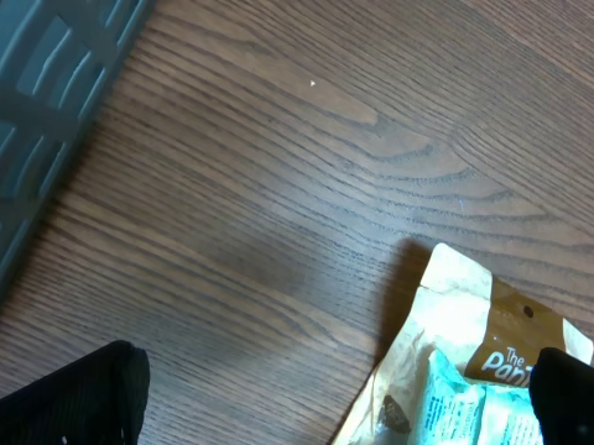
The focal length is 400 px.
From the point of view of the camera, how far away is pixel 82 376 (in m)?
0.08

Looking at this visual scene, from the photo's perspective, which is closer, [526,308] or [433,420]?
[433,420]

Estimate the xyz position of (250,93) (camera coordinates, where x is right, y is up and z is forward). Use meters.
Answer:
(-0.026, 0.074, 0.235)

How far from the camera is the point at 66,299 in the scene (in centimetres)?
22.9

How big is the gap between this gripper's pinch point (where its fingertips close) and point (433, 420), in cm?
14.5

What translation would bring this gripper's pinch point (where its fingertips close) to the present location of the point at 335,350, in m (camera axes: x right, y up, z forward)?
(0.016, -0.044, 0.149)

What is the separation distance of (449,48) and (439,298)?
0.510 ft

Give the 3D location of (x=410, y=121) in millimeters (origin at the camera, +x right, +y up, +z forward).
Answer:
(70, 62, 244)

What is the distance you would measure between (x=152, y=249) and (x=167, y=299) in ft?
0.10

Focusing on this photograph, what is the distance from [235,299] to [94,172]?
0.341ft

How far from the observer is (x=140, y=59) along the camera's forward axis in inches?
9.02

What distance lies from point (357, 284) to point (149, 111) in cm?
15.5

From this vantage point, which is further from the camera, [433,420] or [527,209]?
[527,209]

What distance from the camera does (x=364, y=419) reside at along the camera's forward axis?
0.24 m

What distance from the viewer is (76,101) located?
0.17 meters

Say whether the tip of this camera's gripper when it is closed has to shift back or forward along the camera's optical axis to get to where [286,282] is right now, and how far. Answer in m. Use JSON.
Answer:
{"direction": "forward", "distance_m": 0.145}

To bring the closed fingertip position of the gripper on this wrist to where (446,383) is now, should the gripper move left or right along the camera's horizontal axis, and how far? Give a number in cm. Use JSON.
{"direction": "right", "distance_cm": 6.9}

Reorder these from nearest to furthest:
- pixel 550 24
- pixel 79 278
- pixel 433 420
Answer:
pixel 433 420 < pixel 79 278 < pixel 550 24

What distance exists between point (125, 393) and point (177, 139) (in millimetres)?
165

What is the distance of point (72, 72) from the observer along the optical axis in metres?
0.16

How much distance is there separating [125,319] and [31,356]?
5.1 centimetres

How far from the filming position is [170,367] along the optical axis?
0.24m

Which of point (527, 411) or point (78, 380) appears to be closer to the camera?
point (78, 380)

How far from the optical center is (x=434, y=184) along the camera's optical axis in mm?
246

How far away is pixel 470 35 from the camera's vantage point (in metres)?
0.24

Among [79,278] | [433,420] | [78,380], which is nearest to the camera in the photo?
[78,380]

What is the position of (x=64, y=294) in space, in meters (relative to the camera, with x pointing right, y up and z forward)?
(-0.125, -0.039, 0.229)
